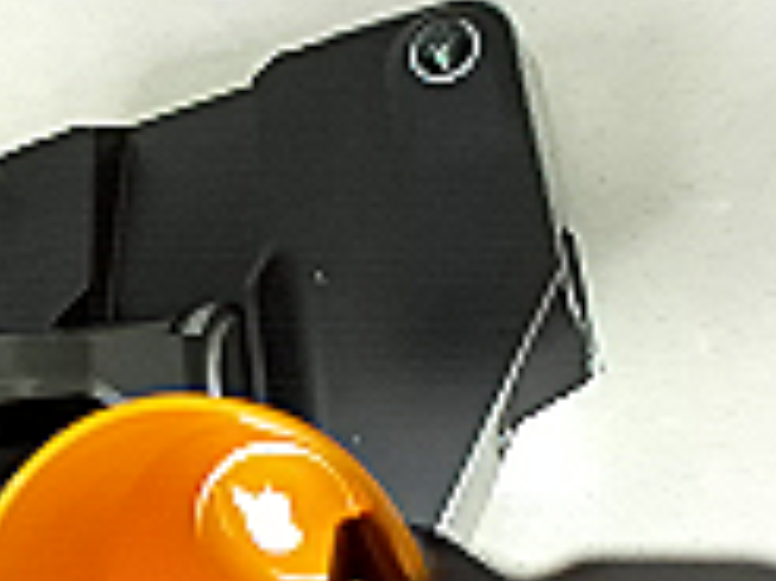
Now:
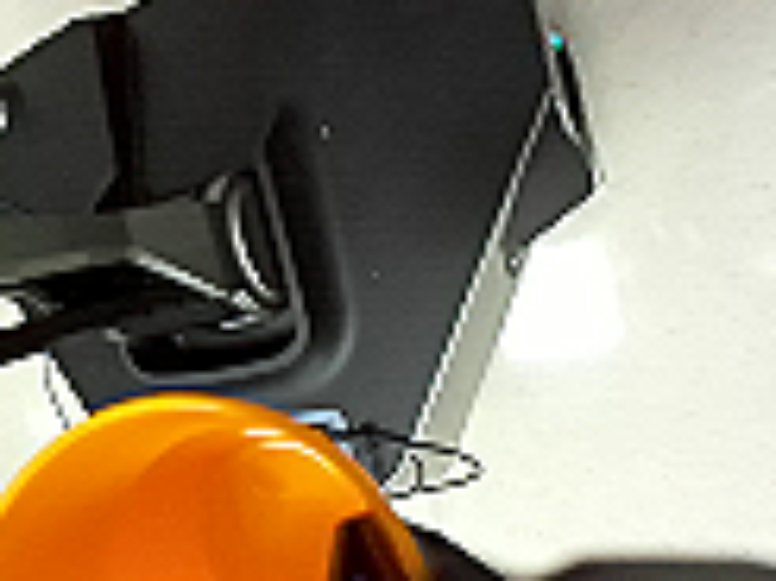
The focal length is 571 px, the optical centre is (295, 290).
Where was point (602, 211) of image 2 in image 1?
[585, 391]
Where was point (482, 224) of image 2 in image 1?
[482, 403]
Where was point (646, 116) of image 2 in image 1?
[630, 303]
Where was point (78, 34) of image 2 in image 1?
[77, 141]
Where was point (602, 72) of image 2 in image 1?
[588, 255]
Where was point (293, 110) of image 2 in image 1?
[288, 250]
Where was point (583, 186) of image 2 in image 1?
[581, 370]
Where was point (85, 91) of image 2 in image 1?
[73, 197]
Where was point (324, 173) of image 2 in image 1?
[314, 320]
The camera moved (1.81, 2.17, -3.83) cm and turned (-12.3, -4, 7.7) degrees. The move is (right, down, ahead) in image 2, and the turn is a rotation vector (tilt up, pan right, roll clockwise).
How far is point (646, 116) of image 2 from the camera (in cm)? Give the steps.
In image 1: (630, 303)
Lens distortion: small
Without the rotation = (630, 303) rotated by (12.3, 4, -7.7) degrees = (686, 125)
Disparity in x = 686 - 646 = 40 px
Pixels from centre = 686 - 295 = 391 px
Depth = (focal length * move right - pixels from centre * move ahead) / disparity = (571 * 1.81 - 391 * (-3.83)) / 40 = (1033.51 - (-1497.53)) / 40 = 2531.04 / 40 = 63.3 cm
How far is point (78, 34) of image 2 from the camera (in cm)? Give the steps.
In image 1: (77, 141)
Lens distortion: small
Without the rotation = (77, 141) rotated by (12.3, 4, -7.7) degrees = (80, 37)
Disparity in y = 37 - 34 = 3 px, too small to triangulate
Depth: about 62.1 cm
